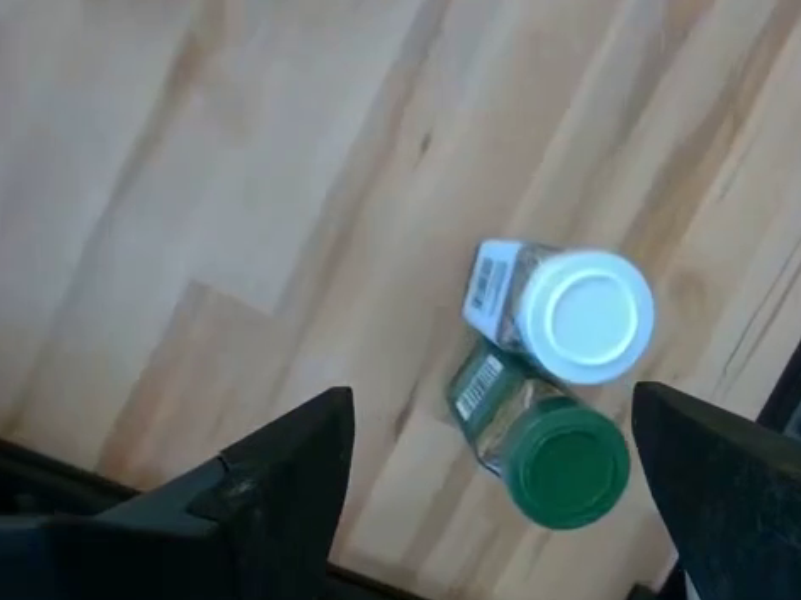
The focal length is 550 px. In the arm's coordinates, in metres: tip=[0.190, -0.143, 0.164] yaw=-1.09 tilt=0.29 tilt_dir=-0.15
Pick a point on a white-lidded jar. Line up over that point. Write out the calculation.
White-lidded jar: pixel (581, 317)
Going straight down, the gripper lands at: (399, 307)
Error right in the image: about 0.050 m
Error up in the image: about 0.008 m
Image right, in the arm's axes = (cos(yaw), sin(yaw)) = (cos(-1.09), sin(-1.09)) = (0.462, -0.887)
Image up, in the arm's axes = (-sin(yaw), cos(yaw)) = (0.887, 0.462)
Move = error right * image right + error up * image up = 0.050 * (0.462, -0.887) + 0.008 * (0.887, 0.462) = (0.030, -0.041) m
Goal = tip + move = (0.190, -0.143) + (0.030, -0.041) = (0.220, -0.184) m
Length of the move = sqrt(0.030^2 + (-0.041)^2) = 0.051 m
Lined up already (within 0.02 m)? 0.051 >= 0.02, so no
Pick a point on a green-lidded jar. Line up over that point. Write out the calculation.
Green-lidded jar: pixel (560, 466)
Going straight down, the gripper lands at: (399, 307)
Error right in the image: about 0.044 m
Error up in the image: about -0.045 m
Image right, in the arm's axes = (cos(yaw), sin(yaw)) = (cos(-1.09), sin(-1.09)) = (0.462, -0.887)
Image up, in the arm's axes = (-sin(yaw), cos(yaw)) = (0.887, 0.462)
Move = error right * image right + error up * image up = 0.044 * (0.462, -0.887) + (-0.045) * (0.887, 0.462) = (-0.020, -0.060) m
Goal = tip + move = (0.190, -0.143) + (-0.020, -0.060) = (0.170, -0.203) m
Length of the move = sqrt((-0.020)^2 + (-0.060)^2) = 0.063 m
Lined up already (within 0.02 m)? 0.063 >= 0.02, so no
